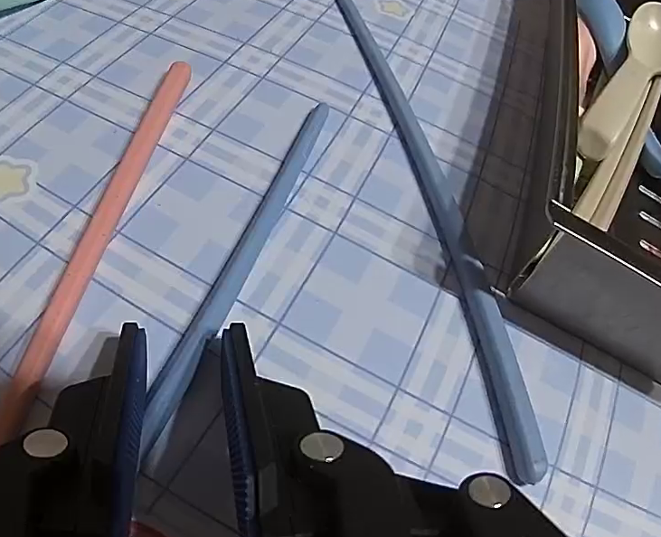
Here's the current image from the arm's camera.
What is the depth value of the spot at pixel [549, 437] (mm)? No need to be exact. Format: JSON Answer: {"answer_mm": 142}
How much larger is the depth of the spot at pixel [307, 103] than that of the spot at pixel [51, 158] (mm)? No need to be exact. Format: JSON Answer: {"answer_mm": 38}
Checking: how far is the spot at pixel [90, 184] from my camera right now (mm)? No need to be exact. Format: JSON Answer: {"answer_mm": 153}
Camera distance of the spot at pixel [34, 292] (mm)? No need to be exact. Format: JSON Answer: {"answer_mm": 130}
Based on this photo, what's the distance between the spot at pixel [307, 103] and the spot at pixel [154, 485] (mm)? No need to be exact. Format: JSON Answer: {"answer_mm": 137}
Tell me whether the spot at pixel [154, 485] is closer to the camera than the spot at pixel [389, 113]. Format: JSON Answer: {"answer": true}
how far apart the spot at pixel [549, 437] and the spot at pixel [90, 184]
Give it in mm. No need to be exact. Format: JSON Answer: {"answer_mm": 151}
